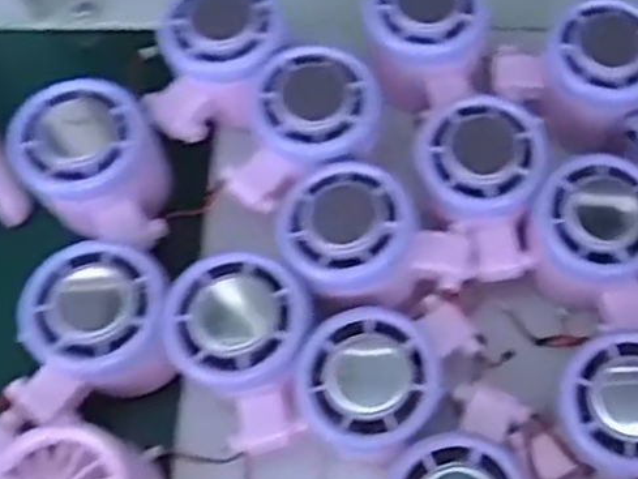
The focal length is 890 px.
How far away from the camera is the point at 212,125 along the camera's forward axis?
0.44 metres

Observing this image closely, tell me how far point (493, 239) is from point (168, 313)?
0.448 feet

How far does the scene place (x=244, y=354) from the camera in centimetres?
35.2

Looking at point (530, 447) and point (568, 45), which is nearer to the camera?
point (530, 447)

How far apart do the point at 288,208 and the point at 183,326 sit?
64 millimetres

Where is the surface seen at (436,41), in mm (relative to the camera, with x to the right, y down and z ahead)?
(53, -89, 396)

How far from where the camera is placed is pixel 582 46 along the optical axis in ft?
1.27

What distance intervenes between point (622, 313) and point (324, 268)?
129mm

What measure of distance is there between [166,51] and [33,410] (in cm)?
16.1

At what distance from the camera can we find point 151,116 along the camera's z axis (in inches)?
16.66

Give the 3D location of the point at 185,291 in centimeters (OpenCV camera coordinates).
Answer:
(-5.1, 2.0, 36.3)

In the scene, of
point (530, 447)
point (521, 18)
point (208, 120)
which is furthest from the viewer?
point (521, 18)

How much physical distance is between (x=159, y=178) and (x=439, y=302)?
0.476 feet

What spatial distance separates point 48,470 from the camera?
0.35 m

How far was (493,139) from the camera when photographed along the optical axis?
0.37 meters

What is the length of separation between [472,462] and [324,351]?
7.1 centimetres

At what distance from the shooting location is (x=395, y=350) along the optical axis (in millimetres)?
345

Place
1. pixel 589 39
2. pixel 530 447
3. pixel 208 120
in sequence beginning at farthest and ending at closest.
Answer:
pixel 208 120 > pixel 589 39 > pixel 530 447

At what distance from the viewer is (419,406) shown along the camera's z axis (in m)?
0.34

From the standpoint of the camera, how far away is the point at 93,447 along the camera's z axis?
351 millimetres

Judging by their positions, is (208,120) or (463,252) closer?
(463,252)

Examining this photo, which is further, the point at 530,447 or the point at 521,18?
the point at 521,18

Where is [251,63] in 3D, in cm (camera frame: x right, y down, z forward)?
(-2.9, -7.7, 40.3)
